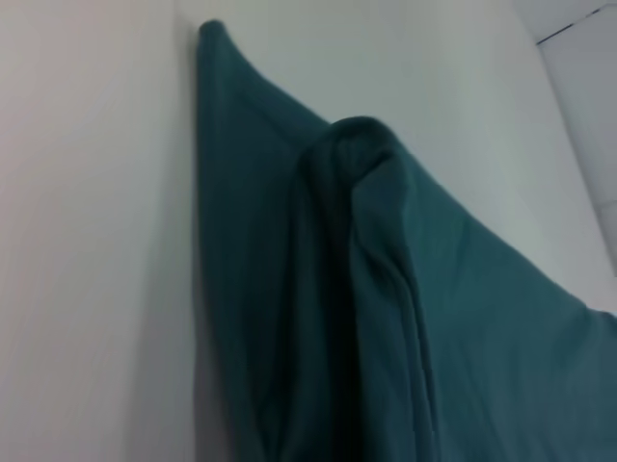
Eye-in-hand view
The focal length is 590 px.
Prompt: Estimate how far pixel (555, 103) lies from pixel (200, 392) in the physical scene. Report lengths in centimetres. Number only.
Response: 111.7

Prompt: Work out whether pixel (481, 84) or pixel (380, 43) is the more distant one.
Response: pixel (481, 84)

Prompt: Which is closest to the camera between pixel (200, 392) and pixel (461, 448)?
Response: pixel (200, 392)

